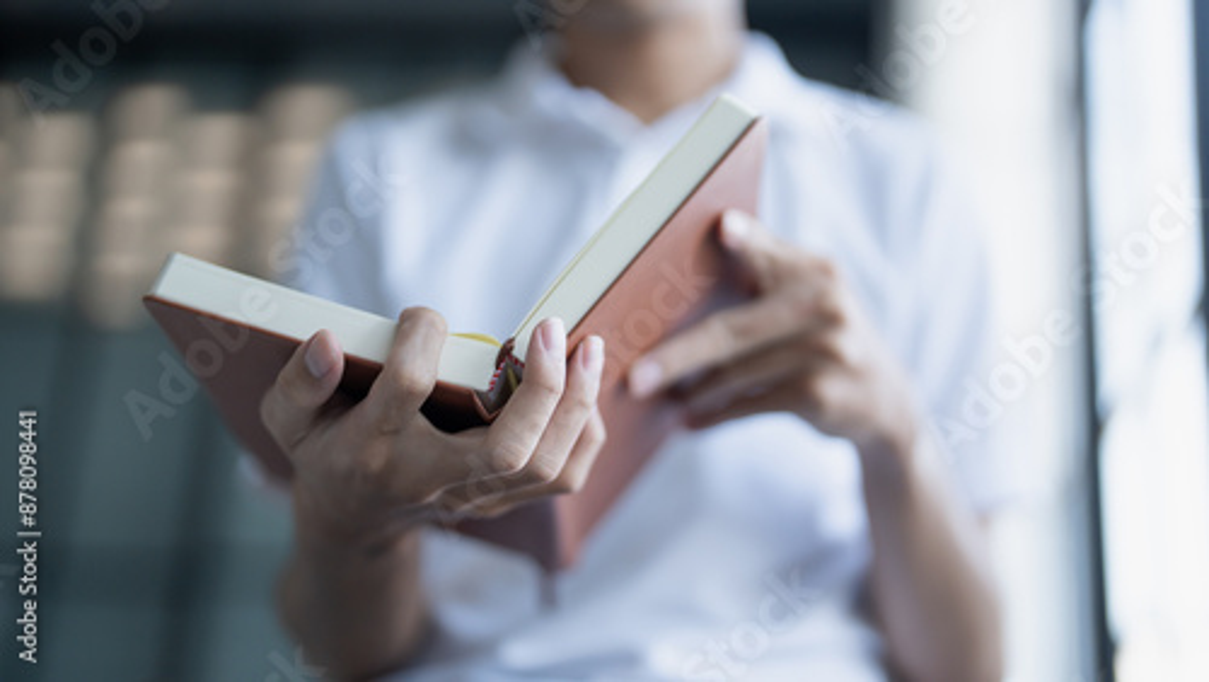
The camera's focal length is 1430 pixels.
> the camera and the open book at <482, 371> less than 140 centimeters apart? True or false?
true
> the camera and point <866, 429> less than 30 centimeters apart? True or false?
false
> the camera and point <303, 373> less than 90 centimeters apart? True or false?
true
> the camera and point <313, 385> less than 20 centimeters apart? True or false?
false
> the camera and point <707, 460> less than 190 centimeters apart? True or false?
true
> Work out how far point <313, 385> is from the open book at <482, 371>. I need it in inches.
Around 2.6 inches, point to point.
